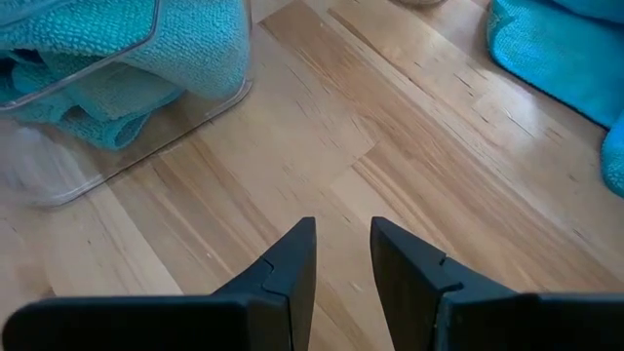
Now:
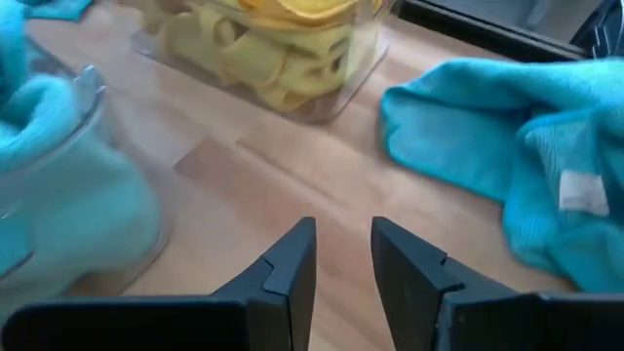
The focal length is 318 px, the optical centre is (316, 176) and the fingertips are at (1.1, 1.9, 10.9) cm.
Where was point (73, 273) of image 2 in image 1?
[175, 84]
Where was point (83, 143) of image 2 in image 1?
out of view
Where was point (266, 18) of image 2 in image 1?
out of view
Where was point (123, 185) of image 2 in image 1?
[223, 4]
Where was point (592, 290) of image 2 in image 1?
out of view
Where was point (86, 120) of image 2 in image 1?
out of view
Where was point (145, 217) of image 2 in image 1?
[237, 51]
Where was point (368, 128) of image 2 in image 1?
[470, 22]
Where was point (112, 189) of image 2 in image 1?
[212, 2]
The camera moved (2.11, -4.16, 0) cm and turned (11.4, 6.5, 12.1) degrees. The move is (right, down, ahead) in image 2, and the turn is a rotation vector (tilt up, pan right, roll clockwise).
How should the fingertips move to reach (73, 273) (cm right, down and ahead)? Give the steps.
Match in image 1: (175, 84)
Lens distortion: small
Corrected for the turn = (175, 84) rotated by (-11.4, -6.5, -12.1) degrees = (124, 182)
Disparity in y = 182 - 273 = -91 px
Pixels from centre = 182 - 176 = 6 px
Depth = (focal length * move down - pixels from centre * move ahead) / disparity = (318 * (-4.16) - 6 * 0) / (-91) = (-1322.88 - 0) / (-91) = -1322.88 / (-91) = 14.5 cm
Right of the camera ~ -11.3 cm
Down from the camera ~ 4.5 cm
Offset = (right, down, depth) - fingertips = (-11.3, 4.5, 14.5) - (1.1, 1.9, 10.9) = (-12.4, 2.6, 3.6) cm
Between the fingers? no
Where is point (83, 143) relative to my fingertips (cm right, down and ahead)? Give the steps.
Match in image 1: out of view, so can't triangulate
Depth by eye ~ 12.6 cm
Right of the camera ~ -9.4 cm
Down from the camera ~ -1.3 cm
Offset = (right, down, depth) - fingertips = (-9.4, -1.3, 12.6) - (1.1, 1.9, 10.9) = (-10.5, -3.2, 1.7) cm
Between the fingers? no
